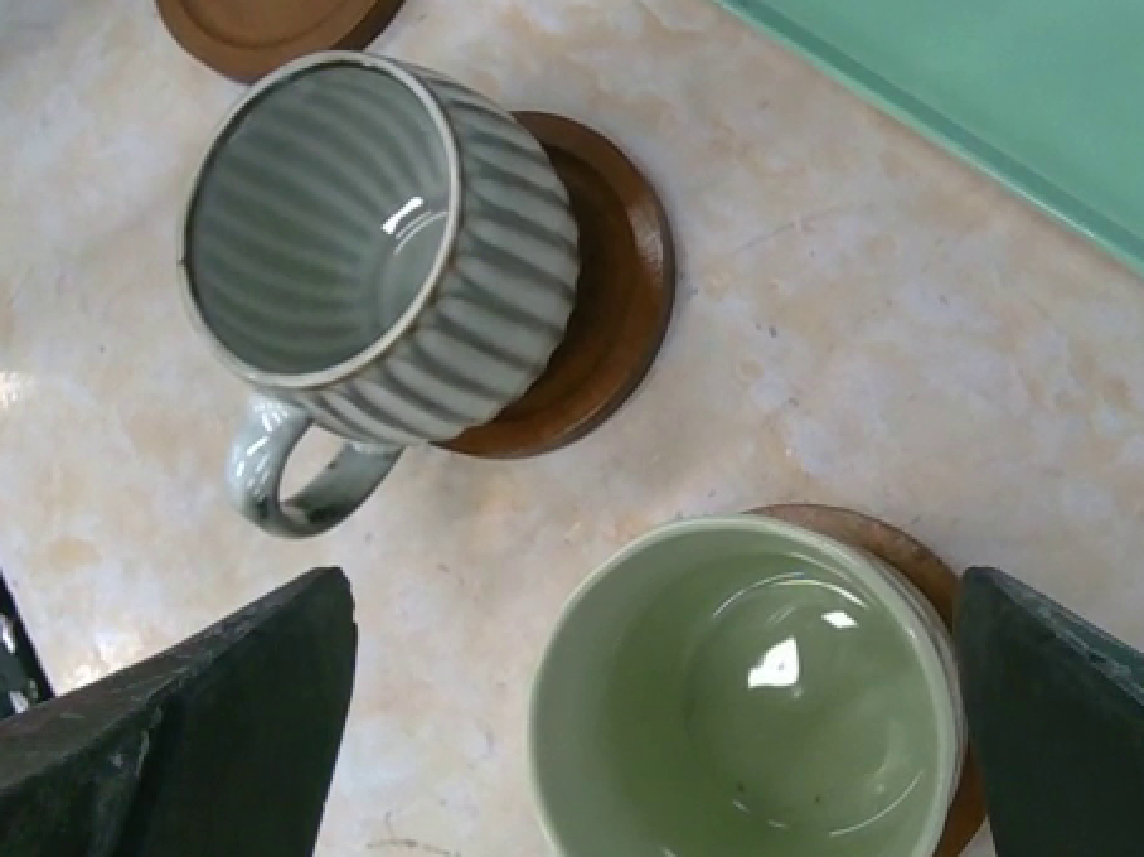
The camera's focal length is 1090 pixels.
Give me the width of the ribbed silvery-grey cup at column 381, row 235, please. Use a full sentence.
=> Measured across, the ribbed silvery-grey cup at column 381, row 235 comes to 10.0 cm.
